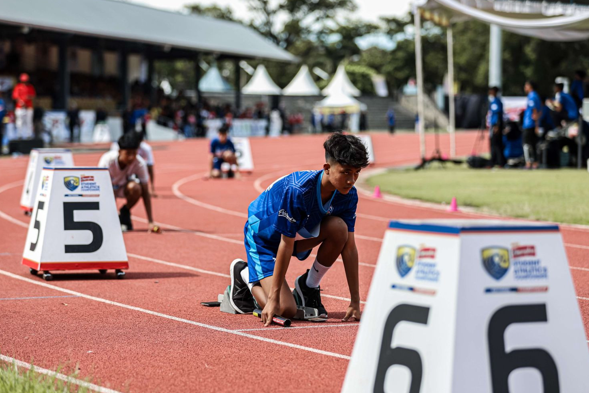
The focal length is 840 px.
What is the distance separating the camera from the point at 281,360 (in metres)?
4.92

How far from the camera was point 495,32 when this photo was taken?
2750 cm

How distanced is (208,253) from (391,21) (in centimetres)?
7026

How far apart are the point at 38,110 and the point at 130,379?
2681cm

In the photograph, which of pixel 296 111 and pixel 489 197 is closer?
pixel 489 197

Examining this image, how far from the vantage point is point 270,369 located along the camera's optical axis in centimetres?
471

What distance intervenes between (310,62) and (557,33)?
59.5 m

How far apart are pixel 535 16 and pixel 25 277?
15.3 m

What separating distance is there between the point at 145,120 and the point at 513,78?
34008mm

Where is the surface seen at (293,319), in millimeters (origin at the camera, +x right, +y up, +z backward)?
(-9, -880, -6026)

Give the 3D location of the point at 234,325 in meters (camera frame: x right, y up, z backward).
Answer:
(-0.42, -0.90, -5.89)

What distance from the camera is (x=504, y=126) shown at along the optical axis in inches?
833

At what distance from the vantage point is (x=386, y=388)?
328 cm

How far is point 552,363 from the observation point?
3327 mm

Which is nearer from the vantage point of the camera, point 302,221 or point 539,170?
point 302,221

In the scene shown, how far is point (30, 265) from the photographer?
796 centimetres

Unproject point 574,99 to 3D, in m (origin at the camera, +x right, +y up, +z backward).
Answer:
(6.77, 2.34, -20.37)

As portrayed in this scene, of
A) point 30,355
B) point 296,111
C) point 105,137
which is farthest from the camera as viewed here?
point 296,111

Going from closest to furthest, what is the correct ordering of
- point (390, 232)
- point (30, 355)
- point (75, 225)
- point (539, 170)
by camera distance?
point (390, 232) < point (30, 355) < point (75, 225) < point (539, 170)

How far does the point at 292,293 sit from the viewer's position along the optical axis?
21.0ft

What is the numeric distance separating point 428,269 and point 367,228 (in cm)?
860

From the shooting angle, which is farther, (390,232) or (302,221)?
(302,221)

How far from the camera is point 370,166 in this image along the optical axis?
26.2 metres
